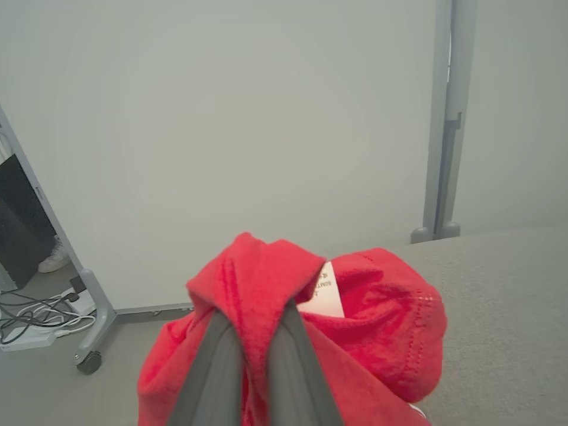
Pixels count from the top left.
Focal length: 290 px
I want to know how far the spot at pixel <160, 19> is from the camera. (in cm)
58.2 cm
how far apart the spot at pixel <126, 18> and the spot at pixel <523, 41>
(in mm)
794 mm
